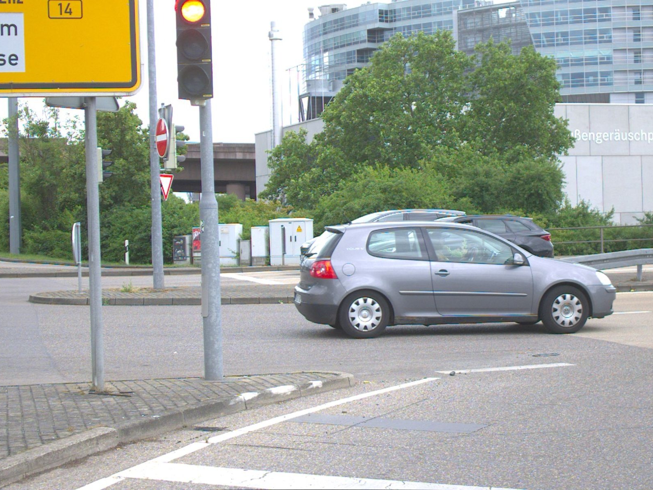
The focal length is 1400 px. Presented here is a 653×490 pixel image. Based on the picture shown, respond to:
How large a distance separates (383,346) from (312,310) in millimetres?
1104

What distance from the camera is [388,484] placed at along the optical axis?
7.92 metres

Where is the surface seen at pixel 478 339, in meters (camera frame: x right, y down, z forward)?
(1.90, 1.17, 17.50)

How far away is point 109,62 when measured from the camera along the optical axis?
36.6ft

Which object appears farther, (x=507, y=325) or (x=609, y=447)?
(x=507, y=325)

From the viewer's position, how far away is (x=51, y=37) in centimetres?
1103

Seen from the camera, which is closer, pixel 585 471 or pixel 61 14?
pixel 585 471

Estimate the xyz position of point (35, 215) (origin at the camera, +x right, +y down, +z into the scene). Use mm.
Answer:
(-13998, -1393, 67152)

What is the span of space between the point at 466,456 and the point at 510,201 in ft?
152

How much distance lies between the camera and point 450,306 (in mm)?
17406

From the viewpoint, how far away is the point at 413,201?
52018 mm

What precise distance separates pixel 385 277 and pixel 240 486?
963cm

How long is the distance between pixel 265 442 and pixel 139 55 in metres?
3.53

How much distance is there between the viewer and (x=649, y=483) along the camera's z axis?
798 centimetres

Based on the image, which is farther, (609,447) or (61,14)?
(61,14)

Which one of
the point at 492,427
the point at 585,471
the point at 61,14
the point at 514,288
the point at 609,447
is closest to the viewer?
the point at 585,471

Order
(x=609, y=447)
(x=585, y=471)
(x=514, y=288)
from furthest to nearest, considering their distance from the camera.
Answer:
1. (x=514, y=288)
2. (x=609, y=447)
3. (x=585, y=471)

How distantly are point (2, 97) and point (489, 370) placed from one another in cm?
584

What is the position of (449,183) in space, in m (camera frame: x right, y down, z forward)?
(4.67, -2.32, 53.33)

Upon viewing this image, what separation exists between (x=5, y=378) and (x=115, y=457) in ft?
17.7

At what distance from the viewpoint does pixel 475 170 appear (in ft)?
179

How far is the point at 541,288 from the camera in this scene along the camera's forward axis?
58.2 feet

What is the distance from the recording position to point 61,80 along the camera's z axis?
11.0 metres
